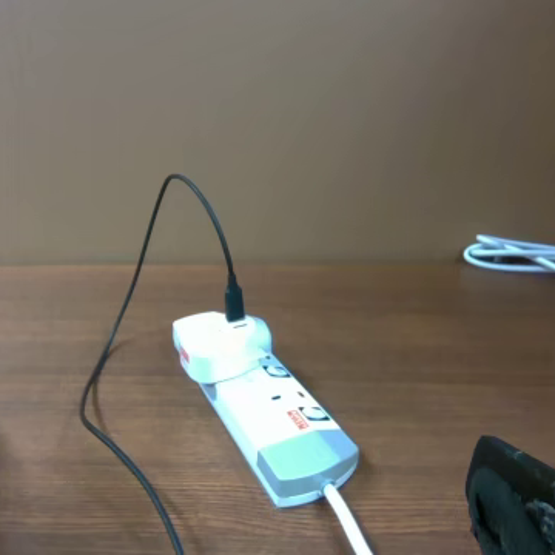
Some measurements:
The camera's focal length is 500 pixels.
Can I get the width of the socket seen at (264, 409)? It measures about 2.6 inches.
